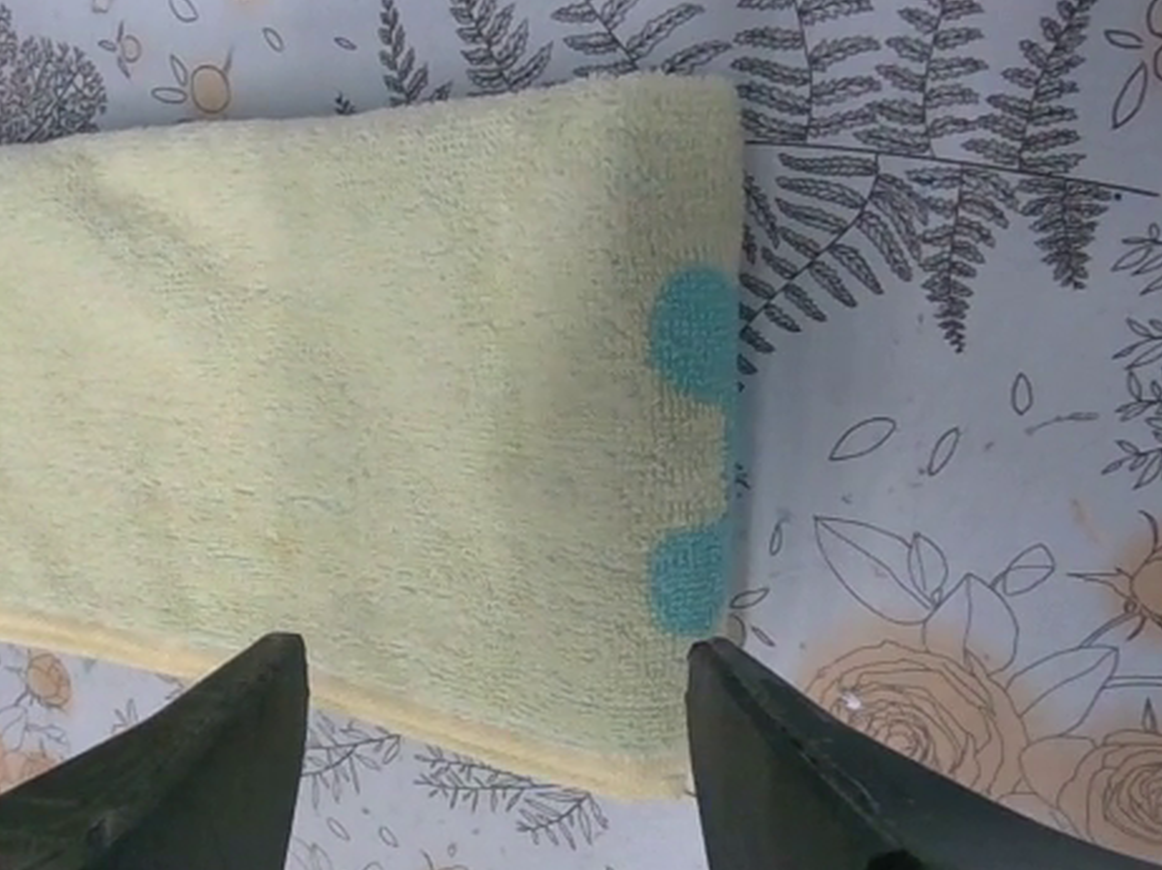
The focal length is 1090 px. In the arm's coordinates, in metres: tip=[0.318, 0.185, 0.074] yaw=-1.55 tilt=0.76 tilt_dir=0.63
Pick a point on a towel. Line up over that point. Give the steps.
Towel: pixel (250, 375)
Going straight down, the gripper lands at: (628, 559)
Error right in the image ≈ -0.089 m
Error up in the image ≈ 0.025 m
Image right, in the arm's axes = (cos(yaw), sin(yaw)) = (cos(-1.55), sin(-1.55)) = (0.021, -1.000)
Image up, in the arm's axes = (-sin(yaw), cos(yaw)) = (1.000, 0.021)
Move = error right × image right + error up × image up = -0.089 × (0.021, -1.000) + 0.025 × (1.000, 0.021) = (0.023, 0.090) m
New position = tip + move = (0.318, 0.185) + (0.023, 0.090) = (0.341, 0.275) m
Length of the move = √(0.023² + 0.090²) = 0.093 m
Already lined up (within 0.02 m)? 0.093 ≥ 0.02, so no
